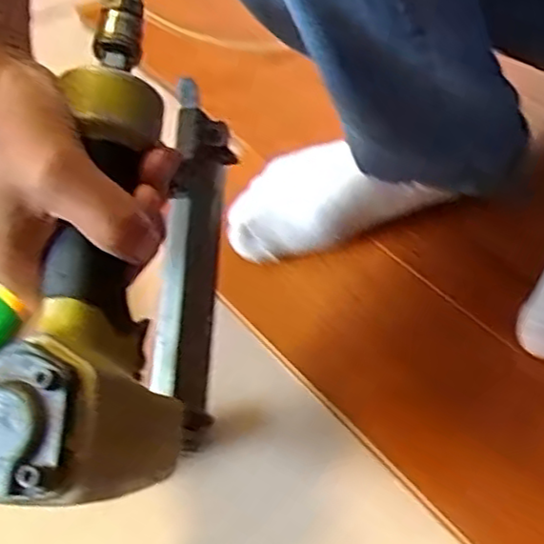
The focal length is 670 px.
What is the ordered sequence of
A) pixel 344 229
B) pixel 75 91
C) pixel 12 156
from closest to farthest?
pixel 12 156 < pixel 75 91 < pixel 344 229

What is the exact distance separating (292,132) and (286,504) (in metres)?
0.489

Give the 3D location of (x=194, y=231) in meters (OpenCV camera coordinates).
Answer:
(-0.045, -0.024, 0.402)

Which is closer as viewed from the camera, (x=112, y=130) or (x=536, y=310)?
(x=112, y=130)

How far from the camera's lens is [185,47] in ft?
2.187

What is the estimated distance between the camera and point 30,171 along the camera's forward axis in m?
0.276

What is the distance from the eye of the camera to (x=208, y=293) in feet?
1.327

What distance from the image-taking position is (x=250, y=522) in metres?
0.403

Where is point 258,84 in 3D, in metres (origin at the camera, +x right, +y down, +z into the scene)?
(-0.014, -0.206, 0.754)

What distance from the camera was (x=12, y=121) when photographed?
0.280m

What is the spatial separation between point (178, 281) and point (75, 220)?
11.1 centimetres

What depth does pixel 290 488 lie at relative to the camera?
419mm

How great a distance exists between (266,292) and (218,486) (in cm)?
15.1

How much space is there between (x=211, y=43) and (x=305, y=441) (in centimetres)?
43.9

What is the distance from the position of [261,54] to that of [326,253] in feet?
1.079

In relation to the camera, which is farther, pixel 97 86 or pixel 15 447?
pixel 97 86

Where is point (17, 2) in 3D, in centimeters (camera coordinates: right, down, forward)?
(-12.0, -12.7, 33.4)

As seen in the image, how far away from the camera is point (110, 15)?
340 millimetres

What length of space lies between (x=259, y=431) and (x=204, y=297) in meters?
0.098

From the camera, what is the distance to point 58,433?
25.1 cm

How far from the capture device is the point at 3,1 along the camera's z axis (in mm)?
324

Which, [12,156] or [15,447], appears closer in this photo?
[15,447]

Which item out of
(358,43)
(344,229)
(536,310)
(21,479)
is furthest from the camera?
(344,229)
